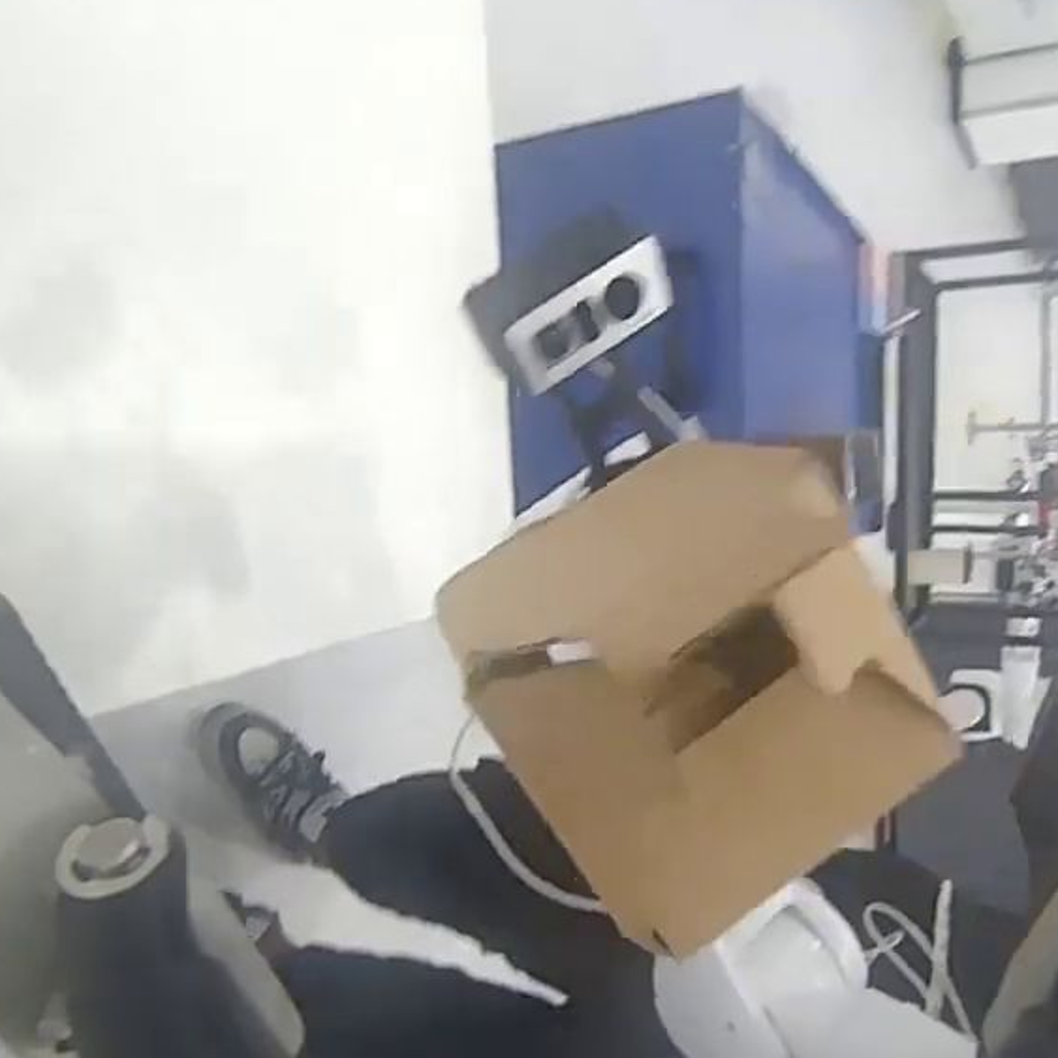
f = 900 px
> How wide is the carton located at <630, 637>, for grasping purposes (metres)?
I'd estimate 0.078m.
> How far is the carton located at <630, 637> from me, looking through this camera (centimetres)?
Estimated at 16.1cm.
